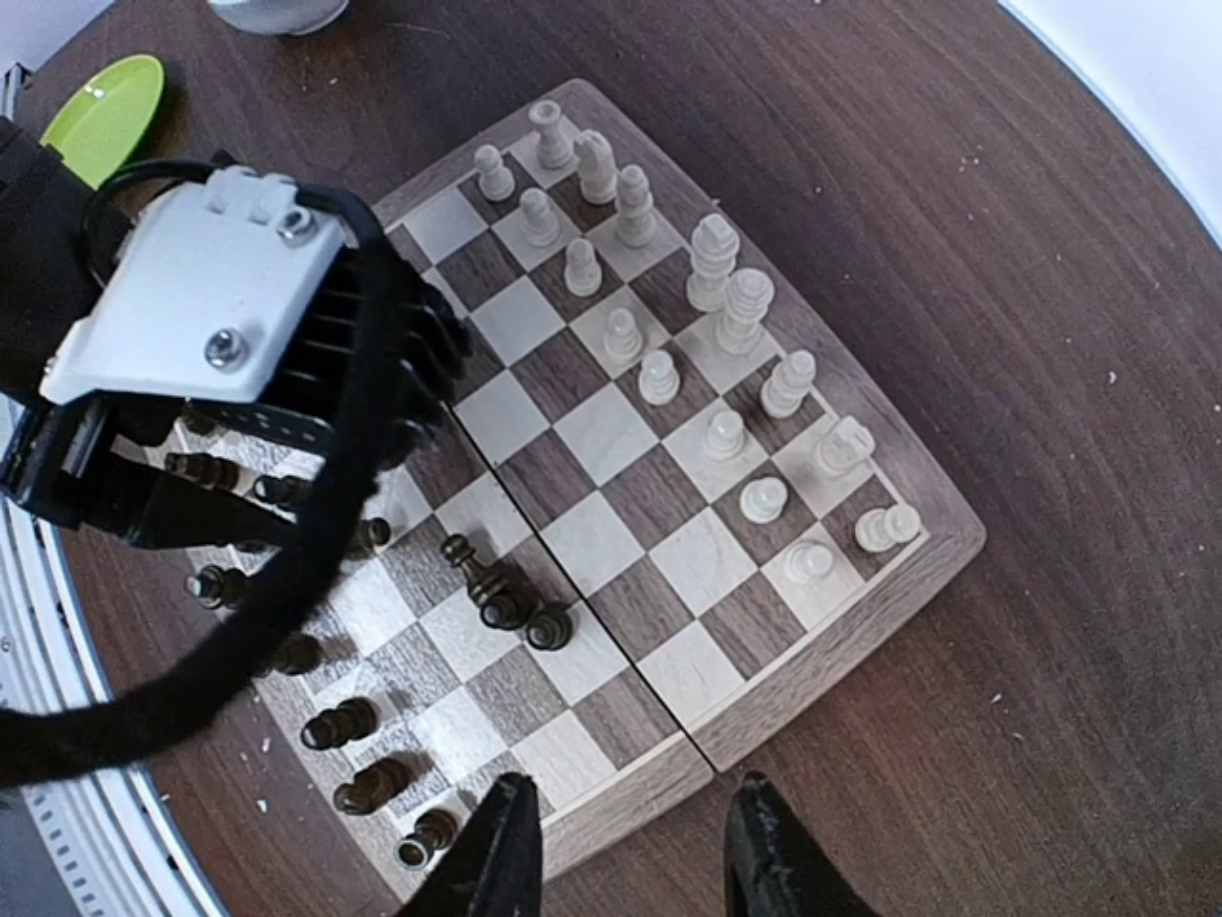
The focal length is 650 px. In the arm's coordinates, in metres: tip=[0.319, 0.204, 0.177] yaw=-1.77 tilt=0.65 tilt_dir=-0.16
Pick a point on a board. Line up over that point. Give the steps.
Board: at (587, 486)
Spot straight below the gripper: (644, 691)
Gap right in the image ≈ -0.021 m
Gap up in the image ≈ 0.077 m
Image right, in the arm's axes = (cos(yaw), sin(yaw)) = (cos(-1.77), sin(-1.77)) = (-0.198, -0.980)
Image up, in the arm's axes = (-sin(yaw), cos(yaw)) = (0.980, -0.198)
Move = gap right · image right + gap up · image up = -0.021 · (-0.198, -0.980) + 0.077 · (0.980, -0.198) = (0.080, 0.005) m
Goal = tip + move = (0.319, 0.204) + (0.080, 0.005) = (0.399, 0.209) m
Length of the move = √(0.080² + 0.005²) = 0.080 m
Already lined up (within 0.02 m)? 0.080 ≥ 0.02, so no
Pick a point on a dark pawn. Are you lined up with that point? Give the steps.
Dark pawn: at (346, 725)
Spot straight below the gripper: (644, 691)
Gap right in the image ≈ -0.110 m
Gap up in the image ≈ -0.014 m
Image right, in the arm's axes = (cos(yaw), sin(yaw)) = (cos(-1.77), sin(-1.77)) = (-0.198, -0.980)
Image up, in the arm's axes = (-sin(yaw), cos(yaw)) = (0.980, -0.198)
Move = gap right · image right + gap up · image up = -0.110 · (-0.198, -0.980) + (-0.014) · (0.980, -0.198) = (0.008, 0.111) m
Goal = tip + move = (0.319, 0.204) + (0.008, 0.111) = (0.327, 0.315) m
Length of the move = √(0.008² + 0.111²) = 0.111 m
Lined up (within 0.02 m)? 0.111 ≥ 0.02, so no
